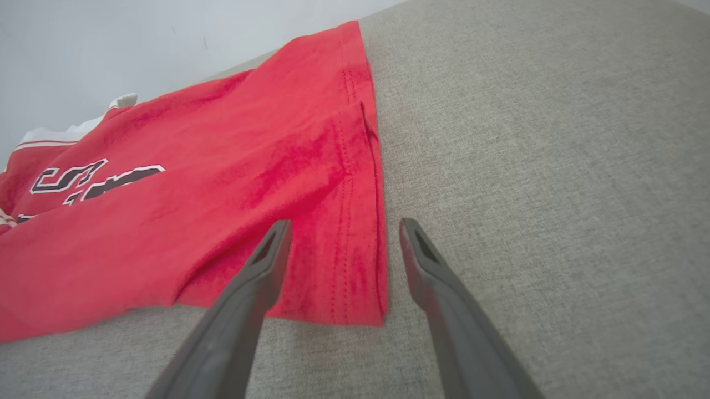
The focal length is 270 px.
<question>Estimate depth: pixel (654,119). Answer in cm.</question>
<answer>12.4 cm.</answer>
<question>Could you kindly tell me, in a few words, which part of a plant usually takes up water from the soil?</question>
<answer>The roots</answer>
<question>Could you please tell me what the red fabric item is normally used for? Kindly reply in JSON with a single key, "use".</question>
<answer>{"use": "being worn on the body as clothing"}</answer>
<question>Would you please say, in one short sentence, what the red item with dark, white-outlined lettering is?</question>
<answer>It is a piece of clothing that looks like a shirt.</answer>
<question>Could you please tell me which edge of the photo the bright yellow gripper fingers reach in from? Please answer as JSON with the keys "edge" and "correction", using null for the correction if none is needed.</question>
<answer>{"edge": "bottom", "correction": "The gripper fingers are dark grey, not bright yellow."}</answer>
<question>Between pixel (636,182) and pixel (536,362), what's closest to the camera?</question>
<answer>Pixel (536,362).</answer>
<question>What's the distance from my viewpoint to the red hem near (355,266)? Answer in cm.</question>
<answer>12.2 cm.</answer>
